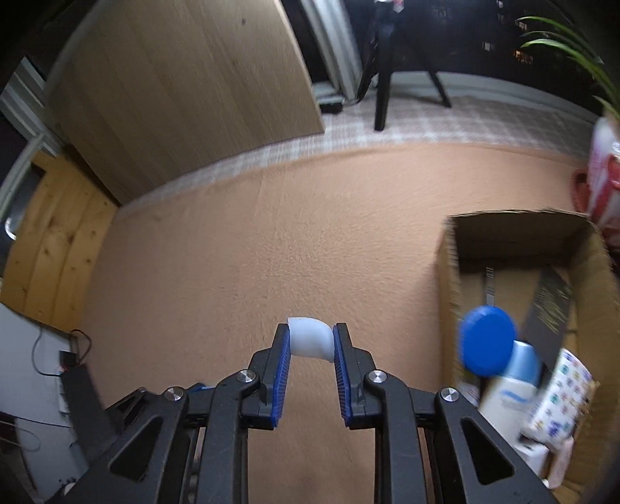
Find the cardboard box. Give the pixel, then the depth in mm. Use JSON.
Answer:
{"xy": [449, 271], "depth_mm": 138}

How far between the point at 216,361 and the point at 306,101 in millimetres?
346

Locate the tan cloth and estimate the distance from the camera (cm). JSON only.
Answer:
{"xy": [271, 252], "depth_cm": 25.3}

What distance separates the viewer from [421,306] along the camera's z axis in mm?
186

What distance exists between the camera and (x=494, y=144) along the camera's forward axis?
0.221 meters

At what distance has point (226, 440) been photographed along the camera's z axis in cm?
4.7

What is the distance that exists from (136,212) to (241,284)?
377 millimetres

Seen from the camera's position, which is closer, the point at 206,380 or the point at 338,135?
the point at 206,380

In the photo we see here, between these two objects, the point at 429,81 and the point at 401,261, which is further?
the point at 429,81

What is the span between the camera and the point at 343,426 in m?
0.166

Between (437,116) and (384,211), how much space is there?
20.9 centimetres

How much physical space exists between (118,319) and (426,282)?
45.4cm

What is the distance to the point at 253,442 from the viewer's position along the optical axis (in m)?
0.179

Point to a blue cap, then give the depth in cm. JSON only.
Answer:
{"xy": [488, 341], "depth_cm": 12.5}

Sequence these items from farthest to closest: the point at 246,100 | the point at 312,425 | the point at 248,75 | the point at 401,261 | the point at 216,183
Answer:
the point at 216,183, the point at 246,100, the point at 248,75, the point at 401,261, the point at 312,425

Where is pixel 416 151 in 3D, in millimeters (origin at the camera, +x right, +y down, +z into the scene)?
(129, -144, 250)

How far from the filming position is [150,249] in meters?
0.337

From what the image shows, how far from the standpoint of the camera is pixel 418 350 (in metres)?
0.173

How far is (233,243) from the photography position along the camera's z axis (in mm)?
277

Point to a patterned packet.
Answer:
(561,395)

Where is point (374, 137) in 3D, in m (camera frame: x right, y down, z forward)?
(0.085, -0.177, 0.283)
